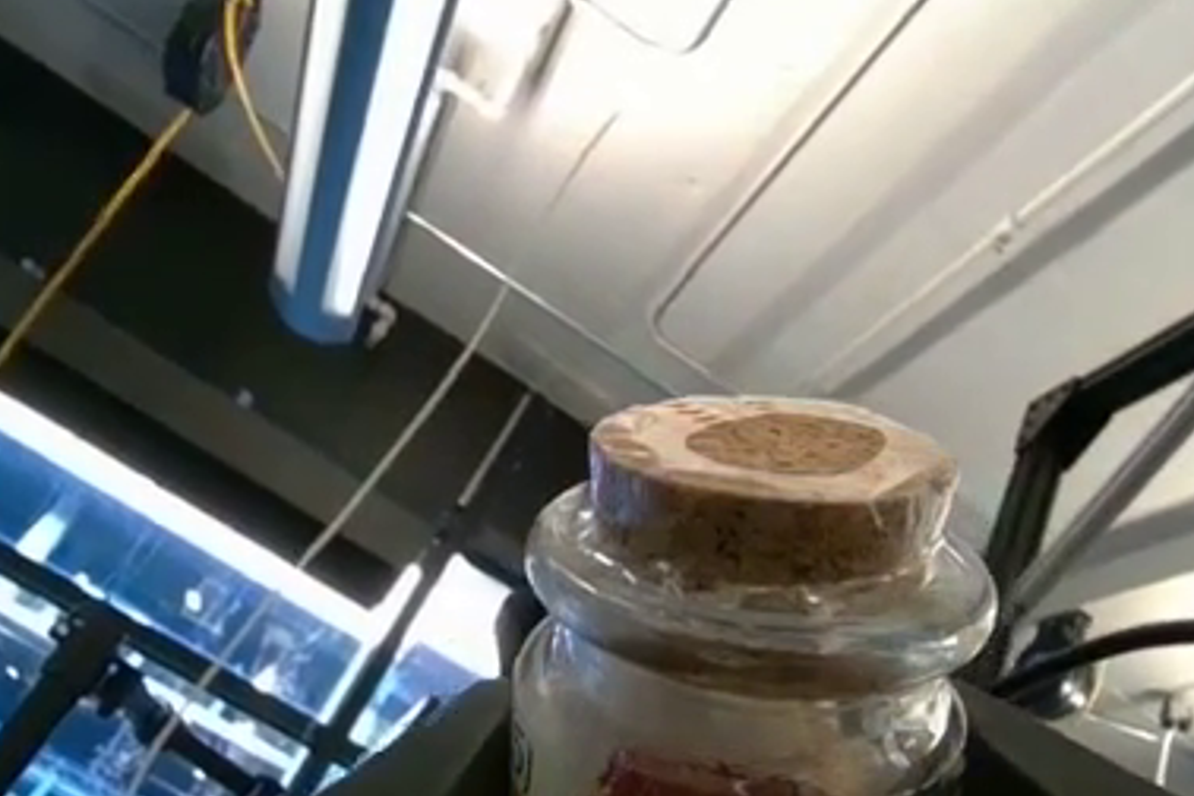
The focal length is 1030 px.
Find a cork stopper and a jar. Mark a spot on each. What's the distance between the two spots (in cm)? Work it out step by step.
Cork stopper: at (753, 491), depth ≈ 7.6 cm
Jar: at (740, 728), depth ≈ 7.7 cm
Gap in the image plane ≈ 1.8 cm
Depth gap = 7.7 - 7.6 = 0.1 cm
Total distance = √(gap in the image plane² + depth gap²) = √(1.8² + 0.1²) = 1.8 cm
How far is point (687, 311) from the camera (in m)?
2.879
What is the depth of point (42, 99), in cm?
294.7
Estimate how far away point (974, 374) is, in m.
2.628
